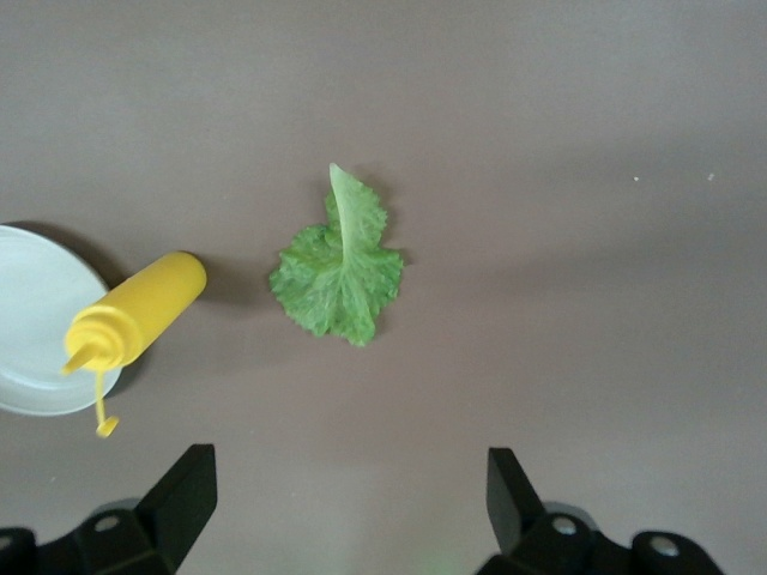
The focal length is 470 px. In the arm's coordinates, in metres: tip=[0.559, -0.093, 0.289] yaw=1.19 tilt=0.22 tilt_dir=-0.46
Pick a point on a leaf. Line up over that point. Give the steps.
Leaf: pixel (333, 280)
Spot straight below the gripper: (376, 259)
Gap right in the image ≈ -0.038 m
Gap up in the image ≈ -0.020 m
Image right, in the arm's axes = (cos(yaw), sin(yaw)) = (cos(1.19), sin(1.19)) = (0.372, 0.928)
Image up, in the arm's axes = (-sin(yaw), cos(yaw)) = (-0.928, 0.372)
Move = gap right · image right + gap up · image up = -0.038 · (0.372, 0.928) + (-0.020) · (-0.928, 0.372) = (0.004, -0.043) m
Goal = tip + move = (0.559, -0.093) + (0.004, -0.043) = (0.563, -0.136) m
Length of the move = √(0.004² + (-0.043)²) = 0.043 m
Lined up to begin with (within 0.02 m)? 0.043 ≥ 0.02, so no
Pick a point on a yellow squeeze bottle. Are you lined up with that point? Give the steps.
Yellow squeeze bottle: pixel (115, 328)
Spot straight below the gripper: (376, 259)
Gap right in the image ≈ -0.166 m
Gap up in the image ≈ -0.010 m
Image right, in the arm's axes = (cos(yaw), sin(yaw)) = (cos(1.19), sin(1.19)) = (0.372, 0.928)
Image up, in the arm's axes = (-sin(yaw), cos(yaw)) = (-0.928, 0.372)
Move = gap right · image right + gap up · image up = -0.166 · (0.372, 0.928) + (-0.010) · (-0.928, 0.372) = (-0.052, -0.158) m
Goal = tip + move = (0.559, -0.093) + (-0.052, -0.158) = (0.507, -0.251) m
Length of the move = √((-0.052)² + (-0.158)²) = 0.166 m
Lined up (within 0.02 m)? 0.166 ≥ 0.02, so no
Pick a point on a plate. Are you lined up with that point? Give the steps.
Plate: pixel (49, 284)
Spot straight below the gripper: (376, 259)
Gap right in the image ≈ -0.314 m
Gap up in the image ≈ -0.026 m
Image right, in the arm's axes = (cos(yaw), sin(yaw)) = (cos(1.19), sin(1.19)) = (0.372, 0.928)
Image up, in the arm's axes = (-sin(yaw), cos(yaw)) = (-0.928, 0.372)
Move = gap right · image right + gap up · image up = -0.314 · (0.372, 0.928) + (-0.026) · (-0.928, 0.372) = (-0.093, -0.301) m
Goal = tip + move = (0.559, -0.093) + (-0.093, -0.301) = (0.466, -0.394) m
Length of the move = √((-0.093)² + (-0.301)²) = 0.315 m
Lined up (within 0.02 m)? 0.315 ≥ 0.02, so no
